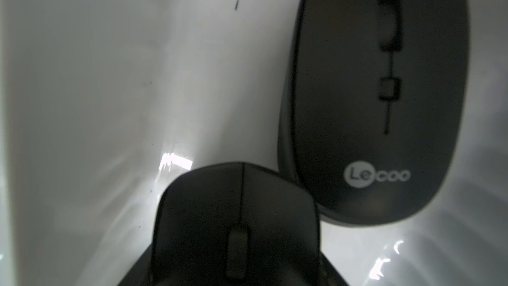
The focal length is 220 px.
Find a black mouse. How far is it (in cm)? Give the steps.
Position in the image: (371, 113)
Opposite edges: (288, 71), (463, 101)
Apparent span = sqrt((463 - 288)^2 + (101 - 71)^2) = 178 px
True span ≈ 5.5 cm
Distance = focal length * true span / apparent span = 220 * 5.5 / 178 = 6.8 cm
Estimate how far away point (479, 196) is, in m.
0.090
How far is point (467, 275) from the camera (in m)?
0.088
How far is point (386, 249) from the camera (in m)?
0.116
